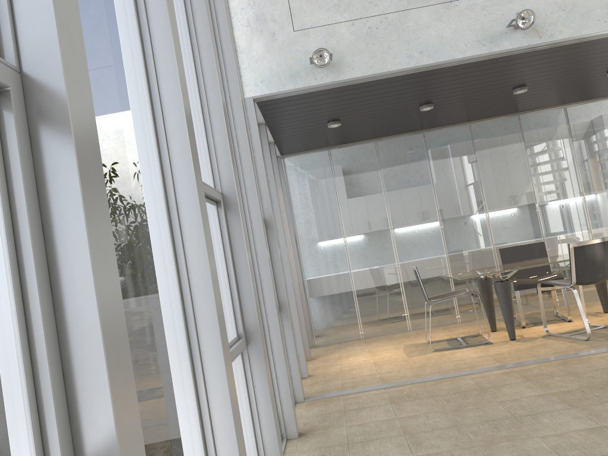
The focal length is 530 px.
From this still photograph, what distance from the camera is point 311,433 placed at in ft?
11.9

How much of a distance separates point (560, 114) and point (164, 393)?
7.30 m

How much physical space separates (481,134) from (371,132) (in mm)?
1666

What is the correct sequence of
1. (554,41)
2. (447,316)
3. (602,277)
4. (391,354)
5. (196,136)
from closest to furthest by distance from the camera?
(196,136)
(554,41)
(602,277)
(391,354)
(447,316)

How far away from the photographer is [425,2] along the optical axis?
15.3 ft

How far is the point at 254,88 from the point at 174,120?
292 centimetres

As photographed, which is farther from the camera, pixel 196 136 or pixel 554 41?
pixel 554 41

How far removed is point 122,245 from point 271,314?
2.33 m

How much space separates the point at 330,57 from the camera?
4.46 meters

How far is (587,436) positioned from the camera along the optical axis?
2.82 meters

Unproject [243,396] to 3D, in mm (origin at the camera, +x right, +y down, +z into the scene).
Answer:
(-298, 836, 2605)

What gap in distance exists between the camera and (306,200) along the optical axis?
7385mm

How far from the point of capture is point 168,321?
65.6 inches

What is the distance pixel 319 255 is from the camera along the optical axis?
733cm

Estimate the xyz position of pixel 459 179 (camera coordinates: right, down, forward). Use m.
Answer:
(2.16, -0.68, 7.30)

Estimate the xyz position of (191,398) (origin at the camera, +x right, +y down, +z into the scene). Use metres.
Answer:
(-0.38, 0.57, 1.76)

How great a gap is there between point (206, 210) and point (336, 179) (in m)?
5.48

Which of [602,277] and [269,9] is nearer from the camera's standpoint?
[269,9]

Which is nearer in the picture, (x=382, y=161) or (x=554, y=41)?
(x=554, y=41)

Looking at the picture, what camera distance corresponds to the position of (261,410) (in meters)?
2.71

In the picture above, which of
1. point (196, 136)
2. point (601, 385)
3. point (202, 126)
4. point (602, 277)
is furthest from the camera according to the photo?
point (602, 277)

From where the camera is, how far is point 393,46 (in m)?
4.65

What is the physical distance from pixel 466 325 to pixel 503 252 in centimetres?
108
